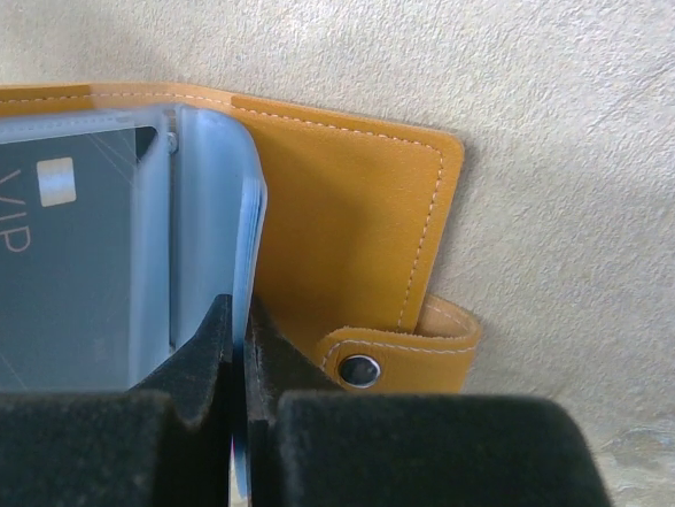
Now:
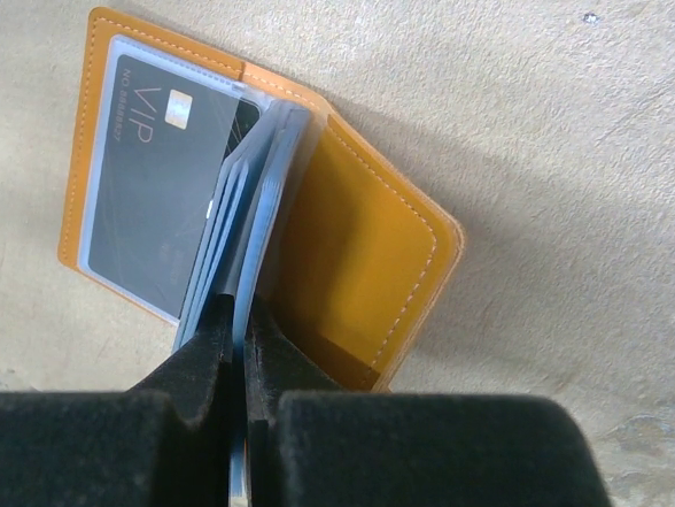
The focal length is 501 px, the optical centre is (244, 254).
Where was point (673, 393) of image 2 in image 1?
[673, 405]
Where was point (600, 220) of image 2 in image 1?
[594, 217]
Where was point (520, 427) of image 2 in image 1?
on the gripper
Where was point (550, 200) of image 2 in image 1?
[536, 196]
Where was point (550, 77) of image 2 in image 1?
[534, 53]
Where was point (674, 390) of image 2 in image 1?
out of view
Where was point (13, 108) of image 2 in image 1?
out of view
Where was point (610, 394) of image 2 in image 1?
[604, 407]
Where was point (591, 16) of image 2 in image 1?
out of view
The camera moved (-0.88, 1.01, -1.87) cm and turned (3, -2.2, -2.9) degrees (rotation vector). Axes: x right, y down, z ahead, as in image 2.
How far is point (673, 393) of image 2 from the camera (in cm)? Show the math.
Match in image 1: (673, 405)
Lens distortion: too large to triangulate
Depth ~ 12.7 cm
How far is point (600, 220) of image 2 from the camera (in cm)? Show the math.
Match in image 1: (594, 217)
Lens distortion: small
Without the rotation = (594, 217) rotated by (-3, 2.2, 2.9) degrees = (624, 261)
Parallax in y = 261 - 220 = 41 px
Pixels from centre = 261 - 254 = 7 px
Depth = (focal length * move down - pixels from centre * move ahead) / parallax = (501 * 1.01 - 7 * (-1.87)) / 41 = (506.01 - (-13.09)) / 41 = 519.1 / 41 = 12.7 cm
